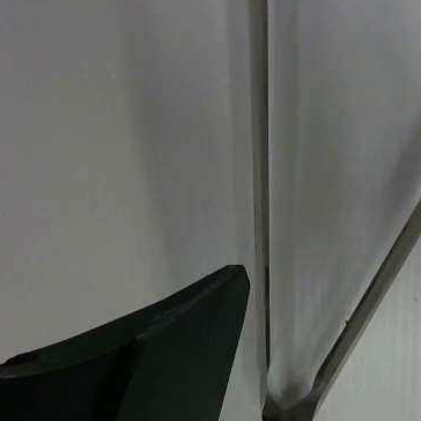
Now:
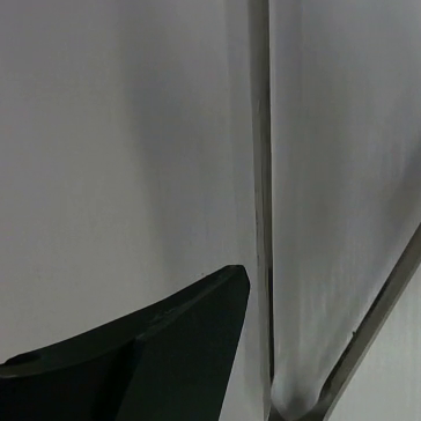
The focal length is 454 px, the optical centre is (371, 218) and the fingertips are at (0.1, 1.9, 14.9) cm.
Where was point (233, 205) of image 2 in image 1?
[231, 198]
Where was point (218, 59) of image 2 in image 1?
[218, 59]
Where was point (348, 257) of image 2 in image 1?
[341, 249]
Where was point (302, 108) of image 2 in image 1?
[298, 108]
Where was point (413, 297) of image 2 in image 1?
[404, 285]
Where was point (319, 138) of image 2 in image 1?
[314, 136]
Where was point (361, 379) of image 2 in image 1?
[353, 367]
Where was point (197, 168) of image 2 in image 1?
[197, 162]
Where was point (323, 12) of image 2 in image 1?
[318, 18]
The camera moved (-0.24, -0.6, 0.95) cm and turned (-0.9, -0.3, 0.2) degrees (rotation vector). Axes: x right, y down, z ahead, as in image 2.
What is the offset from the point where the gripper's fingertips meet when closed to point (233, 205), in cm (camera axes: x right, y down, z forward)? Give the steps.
Same point in image 1: (231, 198)
Lens distortion: small
Without the rotation = (231, 198) rotated by (0.9, 0.3, -0.2) degrees = (233, 191)
Disparity in y = 191 - 205 = -14 px
Pixels from centre = 191 - 218 = -27 px
Depth = (focal length · move down - pixels from centre · move ahead) / disparity = (454 · (-0.6) - (-27) · 0.95) / (-14) = (-272.4 - (-25.65)) / (-14) = -246.75 / (-14) = 17.6 cm
Right of the camera = (x - centre x) · depth / focal length = (233 - 371) · 17.6 / 454 = -5.3 cm
Down from the camera = (y - centre y) · depth / focal length = (205 - 218) · 17.6 / 454 = -0.5 cm
Offset = (right, down, depth) - fingertips = (-5.3, -0.5, 17.6) - (0.1, 1.9, 14.9) = (-5.4, -2.4, 2.7) cm
If I closed now, would that point be between the fingertips? no
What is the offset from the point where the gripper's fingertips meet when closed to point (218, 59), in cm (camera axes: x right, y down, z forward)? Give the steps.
Same point in image 1: (218, 59)
Lens distortion: small
Without the rotation = (218, 59) rotated by (0.9, 0.3, -0.2) degrees = (219, 52)
Disparity in y = 52 - 59 = -7 px, too small to triangulate
Depth by eye ≈ 16.5 cm
Right of the camera = (x - centre x) · depth / focal length = (218 - 371) · 16.5 / 454 = -5.6 cm
Down from the camera = (y - centre y) · depth / focal length = (59 - 218) · 16.5 / 454 = -5.8 cm
Offset = (right, down, depth) - fingertips = (-5.6, -5.8, 16.5) - (0.1, 1.9, 14.9) = (-5.7, -7.7, 1.6) cm
If I closed now, would that point be between the fingertips? no
